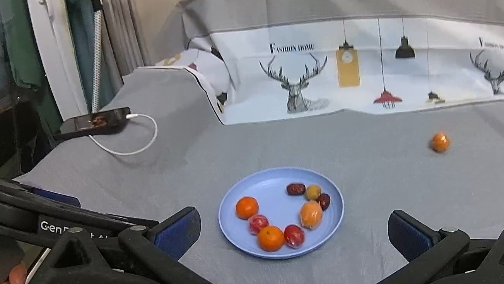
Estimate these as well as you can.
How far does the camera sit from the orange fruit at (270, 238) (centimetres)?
Somewhere near 38.8 centimetres.

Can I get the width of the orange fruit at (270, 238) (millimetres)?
That'd be about 39 millimetres.

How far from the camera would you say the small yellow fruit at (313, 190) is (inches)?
It's roughly 18.8 inches from the lens.

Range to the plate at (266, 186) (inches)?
Estimated at 20.2 inches.

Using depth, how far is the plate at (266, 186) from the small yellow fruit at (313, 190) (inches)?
Close to 3.5 inches.

